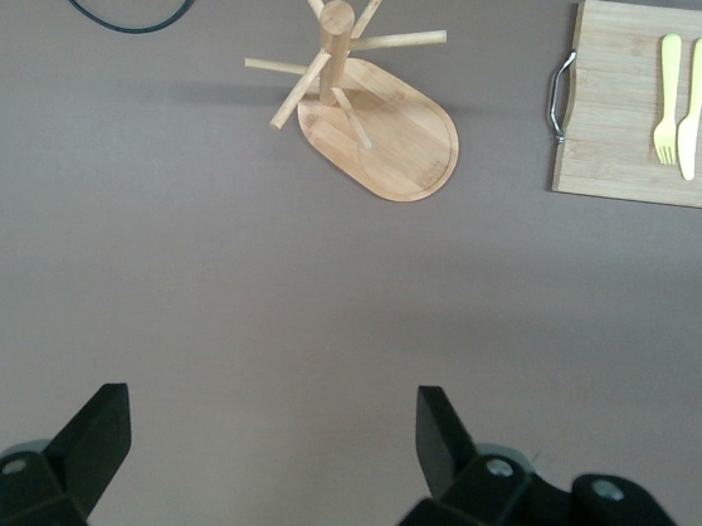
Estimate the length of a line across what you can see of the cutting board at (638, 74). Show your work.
Real span ≈ 24.0 cm
Endpoints: (626, 199), (646, 7)
Span in pixels = √((646 − 626)² + (199 − 7)²) = 193 px
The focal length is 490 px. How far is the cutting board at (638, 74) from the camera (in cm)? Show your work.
Depth = focal length × real span / span in pixels = 490 × 24.0 / 193 = 60.9 cm
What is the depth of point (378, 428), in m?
0.66
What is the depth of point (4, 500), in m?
0.09
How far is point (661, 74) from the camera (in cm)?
60.5
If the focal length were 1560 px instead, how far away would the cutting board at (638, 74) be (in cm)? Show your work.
Depth = focal length × real span / span in pixels = 1560 × 24.0 / 193 = 194.0 cm
